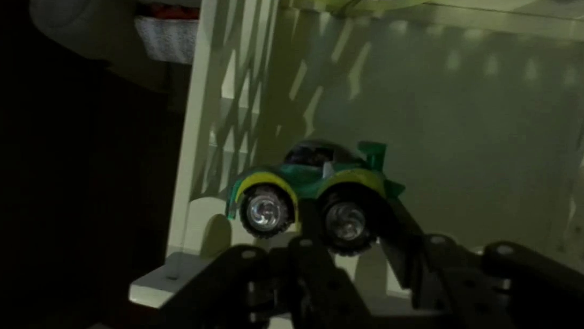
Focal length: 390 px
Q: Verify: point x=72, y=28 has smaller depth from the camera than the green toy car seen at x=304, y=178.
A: no
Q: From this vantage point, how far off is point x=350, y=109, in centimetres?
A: Roughly 50.9 centimetres from the viewpoint.
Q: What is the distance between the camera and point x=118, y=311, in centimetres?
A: It's roughly 262.3 centimetres from the lens.
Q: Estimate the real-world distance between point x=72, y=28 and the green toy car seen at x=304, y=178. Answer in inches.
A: I get 71.2 inches.
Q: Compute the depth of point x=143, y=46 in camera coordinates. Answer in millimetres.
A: I'd estimate 1885 millimetres.
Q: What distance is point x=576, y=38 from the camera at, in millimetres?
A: About 474 millimetres from the camera.
